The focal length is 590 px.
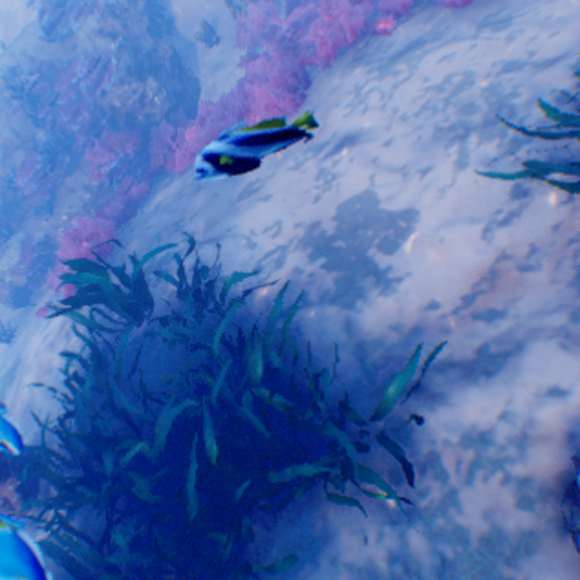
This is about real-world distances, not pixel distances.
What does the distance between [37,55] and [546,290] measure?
42.7 ft

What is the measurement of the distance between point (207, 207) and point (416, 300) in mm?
3738

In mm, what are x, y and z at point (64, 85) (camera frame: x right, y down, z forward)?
(-4815, -4378, 11703)

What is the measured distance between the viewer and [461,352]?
17.8 ft

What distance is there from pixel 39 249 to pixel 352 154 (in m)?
8.03

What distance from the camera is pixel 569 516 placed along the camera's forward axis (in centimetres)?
430

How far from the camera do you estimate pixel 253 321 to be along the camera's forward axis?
625 cm

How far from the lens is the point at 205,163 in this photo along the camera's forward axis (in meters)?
2.81

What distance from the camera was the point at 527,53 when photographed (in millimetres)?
6856

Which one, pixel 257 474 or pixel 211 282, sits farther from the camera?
pixel 211 282

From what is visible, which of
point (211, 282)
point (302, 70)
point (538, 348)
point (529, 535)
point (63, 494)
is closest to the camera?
point (529, 535)

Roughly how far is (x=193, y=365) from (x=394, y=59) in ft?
16.0

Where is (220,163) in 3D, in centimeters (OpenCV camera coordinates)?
(-36, -62, 282)

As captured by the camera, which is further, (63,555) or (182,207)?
(182,207)

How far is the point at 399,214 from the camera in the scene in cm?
658

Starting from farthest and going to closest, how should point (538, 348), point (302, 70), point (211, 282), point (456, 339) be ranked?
point (302, 70), point (211, 282), point (456, 339), point (538, 348)

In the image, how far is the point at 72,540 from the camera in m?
5.61

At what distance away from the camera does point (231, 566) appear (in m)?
5.28

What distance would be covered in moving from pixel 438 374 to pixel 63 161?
9608mm

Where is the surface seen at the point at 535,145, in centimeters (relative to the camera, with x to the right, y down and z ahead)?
(228, -141, 609)

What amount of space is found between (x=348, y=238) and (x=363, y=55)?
11.0 feet

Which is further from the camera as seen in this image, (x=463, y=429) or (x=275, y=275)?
(x=275, y=275)

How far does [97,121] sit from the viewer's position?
11.8 metres
